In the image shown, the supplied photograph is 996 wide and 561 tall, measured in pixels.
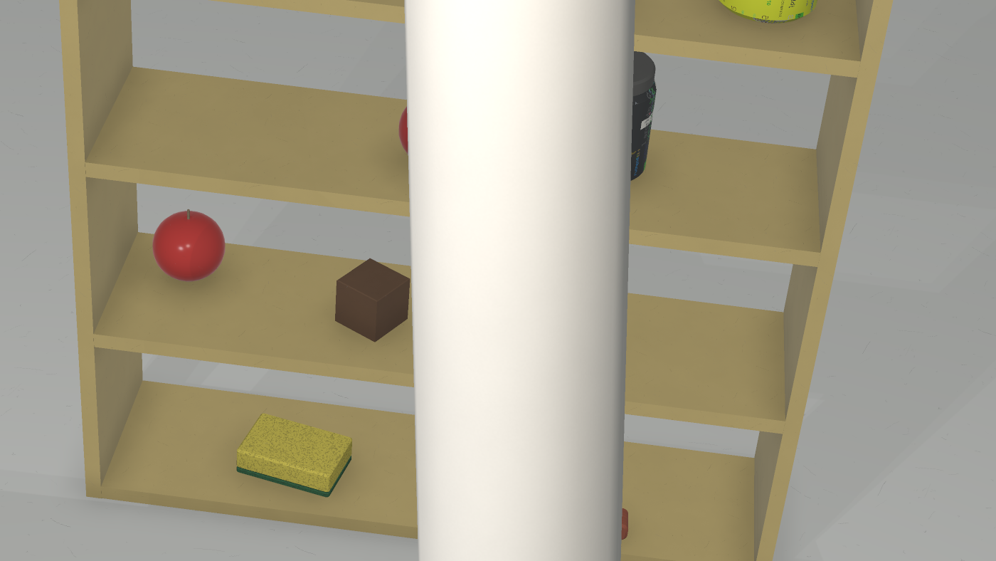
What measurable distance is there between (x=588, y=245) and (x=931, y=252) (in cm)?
196.3

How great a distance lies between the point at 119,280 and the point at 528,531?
140.7 cm

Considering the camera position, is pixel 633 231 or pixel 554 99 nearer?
pixel 554 99

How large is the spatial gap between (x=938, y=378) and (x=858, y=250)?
246mm

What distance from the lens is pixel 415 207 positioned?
1.927 ft

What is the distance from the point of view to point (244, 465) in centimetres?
203.0

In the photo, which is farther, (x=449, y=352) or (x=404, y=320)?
(x=404, y=320)

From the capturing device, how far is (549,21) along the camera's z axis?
544mm

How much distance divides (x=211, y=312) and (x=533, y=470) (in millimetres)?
1364

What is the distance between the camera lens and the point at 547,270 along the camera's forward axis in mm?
576

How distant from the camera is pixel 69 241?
235.7 centimetres

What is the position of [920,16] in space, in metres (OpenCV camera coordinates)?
(0.612, -0.381, 2.963)

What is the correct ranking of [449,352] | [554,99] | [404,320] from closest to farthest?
1. [554,99]
2. [449,352]
3. [404,320]

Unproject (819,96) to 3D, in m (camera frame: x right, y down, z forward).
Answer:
(0.432, -0.247, 2.757)

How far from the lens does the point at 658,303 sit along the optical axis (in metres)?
2.003

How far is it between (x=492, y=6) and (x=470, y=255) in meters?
0.074

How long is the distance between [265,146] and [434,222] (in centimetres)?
126.7

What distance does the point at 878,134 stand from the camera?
268.8cm

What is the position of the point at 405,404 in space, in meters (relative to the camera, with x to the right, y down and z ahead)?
(-0.098, 0.131, 2.169)

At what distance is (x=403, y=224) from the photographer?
2437 millimetres

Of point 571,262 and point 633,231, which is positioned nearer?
point 571,262

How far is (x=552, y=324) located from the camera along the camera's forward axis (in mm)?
583

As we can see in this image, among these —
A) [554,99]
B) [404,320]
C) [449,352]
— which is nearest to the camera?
[554,99]
